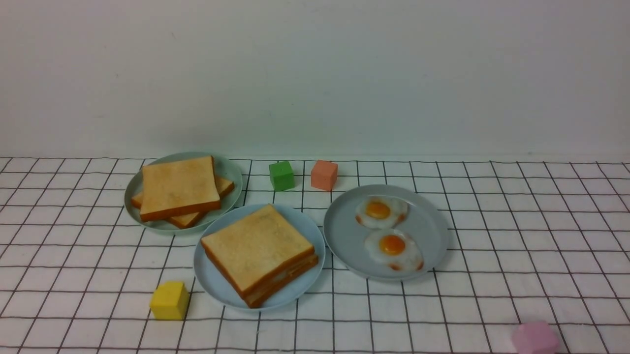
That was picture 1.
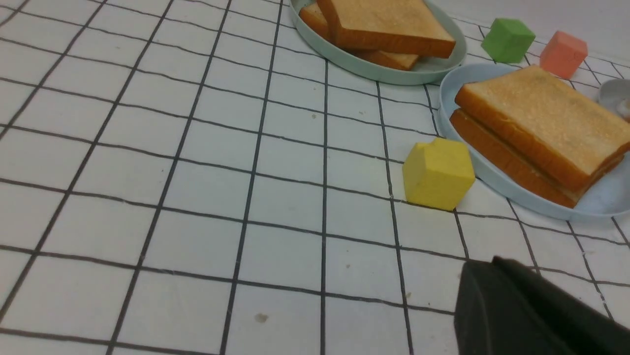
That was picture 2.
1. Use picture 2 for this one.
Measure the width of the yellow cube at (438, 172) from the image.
5.3 centimetres
